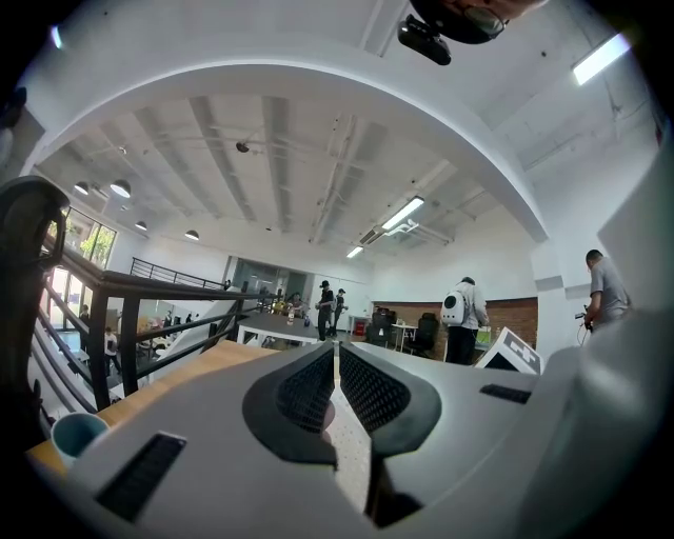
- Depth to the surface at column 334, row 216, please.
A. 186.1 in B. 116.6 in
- A. 186.1 in
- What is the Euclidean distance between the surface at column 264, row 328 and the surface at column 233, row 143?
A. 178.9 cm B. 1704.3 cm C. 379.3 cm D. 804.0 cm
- C. 379.3 cm
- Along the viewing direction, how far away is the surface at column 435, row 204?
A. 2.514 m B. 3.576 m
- A. 2.514 m
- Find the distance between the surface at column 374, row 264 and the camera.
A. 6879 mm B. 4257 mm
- A. 6879 mm
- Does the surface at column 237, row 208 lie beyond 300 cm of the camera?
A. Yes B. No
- A. Yes
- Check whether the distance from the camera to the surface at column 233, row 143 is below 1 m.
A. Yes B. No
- B. No
